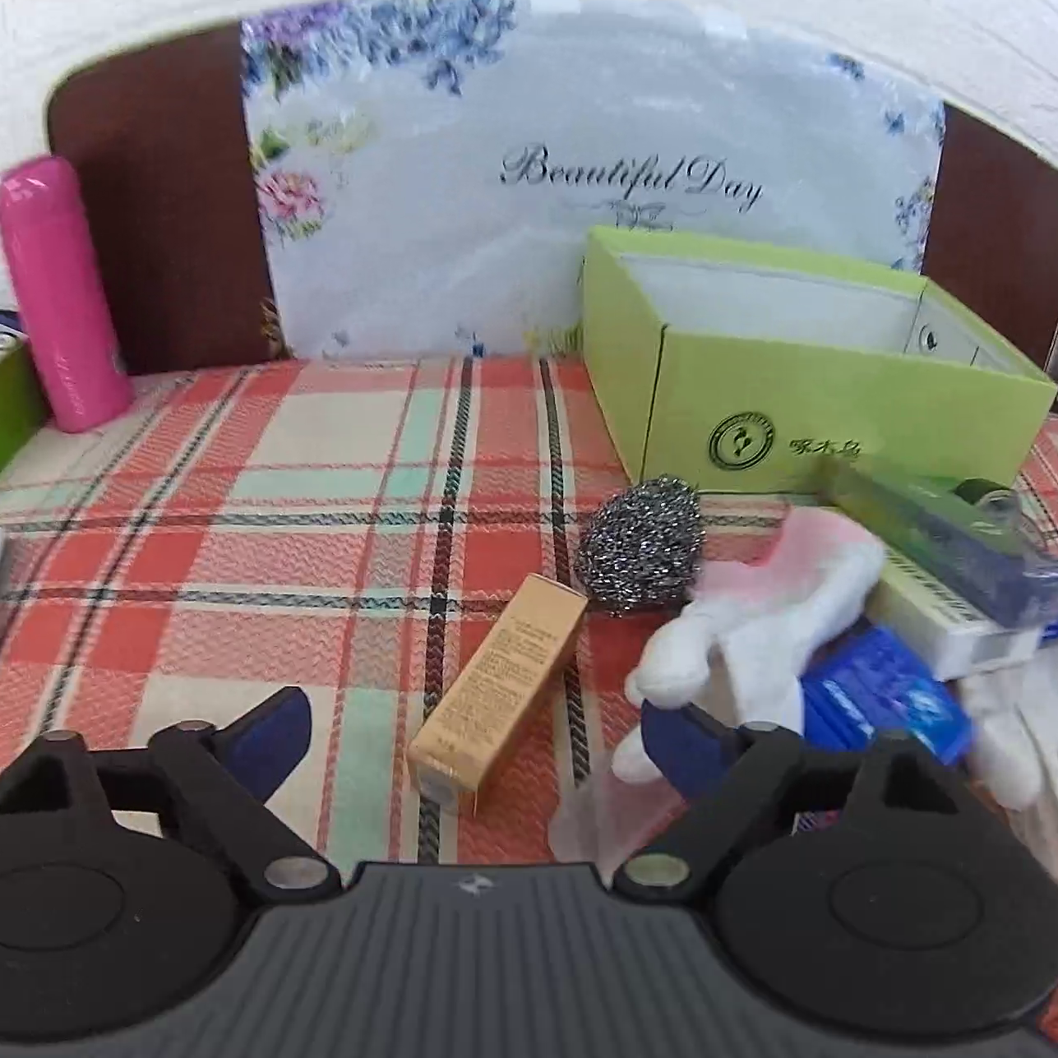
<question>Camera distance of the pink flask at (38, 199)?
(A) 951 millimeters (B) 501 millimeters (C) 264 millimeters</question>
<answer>(C)</answer>
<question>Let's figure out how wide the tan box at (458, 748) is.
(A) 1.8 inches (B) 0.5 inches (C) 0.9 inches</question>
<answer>(C)</answer>
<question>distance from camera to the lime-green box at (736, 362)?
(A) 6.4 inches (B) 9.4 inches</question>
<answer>(B)</answer>
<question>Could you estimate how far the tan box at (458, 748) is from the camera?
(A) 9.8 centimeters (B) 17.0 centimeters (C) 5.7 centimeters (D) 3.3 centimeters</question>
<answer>(B)</answer>
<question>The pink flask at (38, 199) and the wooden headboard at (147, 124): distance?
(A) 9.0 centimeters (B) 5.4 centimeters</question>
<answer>(A)</answer>
